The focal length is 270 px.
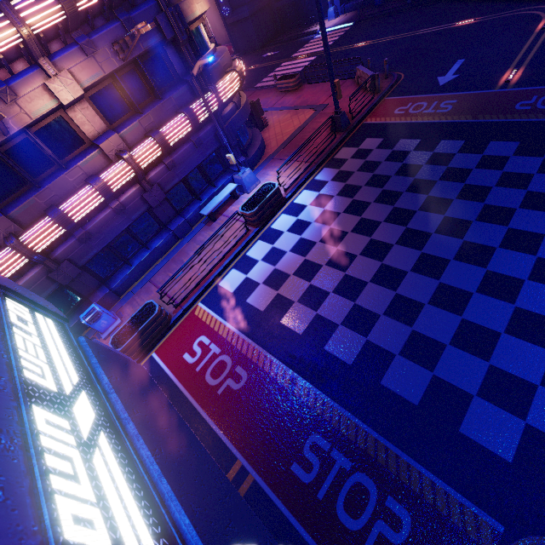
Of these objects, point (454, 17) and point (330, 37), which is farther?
point (330, 37)

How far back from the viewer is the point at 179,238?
1453 cm

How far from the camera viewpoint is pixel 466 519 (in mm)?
5246

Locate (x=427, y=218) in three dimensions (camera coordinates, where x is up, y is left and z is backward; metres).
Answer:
(1.97, -5.63, -9.92)

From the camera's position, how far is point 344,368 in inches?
306

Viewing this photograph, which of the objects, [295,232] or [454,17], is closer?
[295,232]

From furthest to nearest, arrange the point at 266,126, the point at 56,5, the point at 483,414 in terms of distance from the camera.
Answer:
the point at 266,126 → the point at 56,5 → the point at 483,414

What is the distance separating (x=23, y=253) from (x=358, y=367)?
38.8 ft

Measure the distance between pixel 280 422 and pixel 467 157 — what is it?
40.1ft

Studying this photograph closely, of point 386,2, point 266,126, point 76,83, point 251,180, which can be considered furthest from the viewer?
point 386,2

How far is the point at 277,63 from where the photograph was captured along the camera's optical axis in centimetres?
2997

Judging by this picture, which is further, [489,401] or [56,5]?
[56,5]

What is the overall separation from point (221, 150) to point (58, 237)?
8961mm

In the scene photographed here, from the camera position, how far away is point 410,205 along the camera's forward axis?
34.7 ft

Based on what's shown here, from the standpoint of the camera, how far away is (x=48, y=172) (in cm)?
1044

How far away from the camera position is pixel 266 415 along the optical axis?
773 centimetres

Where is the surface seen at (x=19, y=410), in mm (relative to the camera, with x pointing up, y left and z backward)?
(-563, 1030, -1108)

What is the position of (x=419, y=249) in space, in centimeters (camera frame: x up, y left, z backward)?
(76, -498, -923)

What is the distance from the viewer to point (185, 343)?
10.4 m

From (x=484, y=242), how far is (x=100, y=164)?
564 inches

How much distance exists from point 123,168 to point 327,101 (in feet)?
47.8

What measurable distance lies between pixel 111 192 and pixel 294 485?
1170cm

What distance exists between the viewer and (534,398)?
19.5ft
